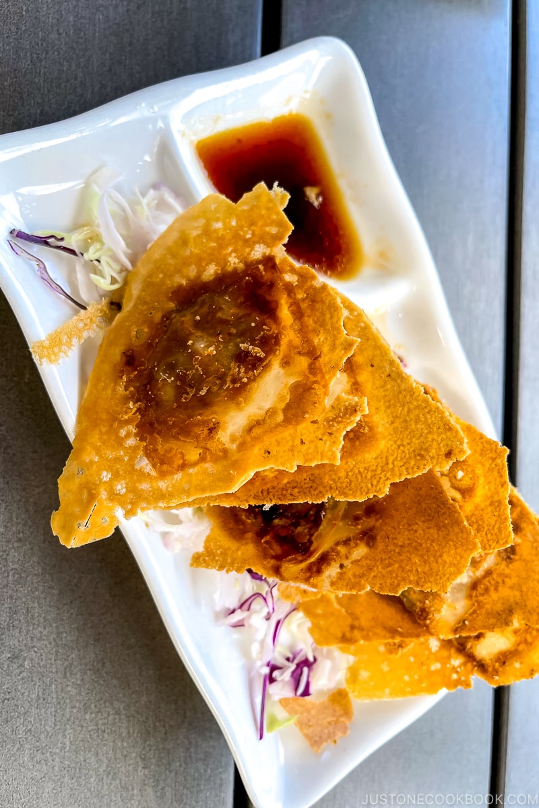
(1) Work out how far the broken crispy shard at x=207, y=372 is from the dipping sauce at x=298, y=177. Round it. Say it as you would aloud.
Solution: Eight centimetres.
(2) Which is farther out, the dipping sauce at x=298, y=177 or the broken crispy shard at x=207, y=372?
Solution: The dipping sauce.
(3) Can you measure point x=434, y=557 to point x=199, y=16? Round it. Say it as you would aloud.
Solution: Seventeen centimetres.
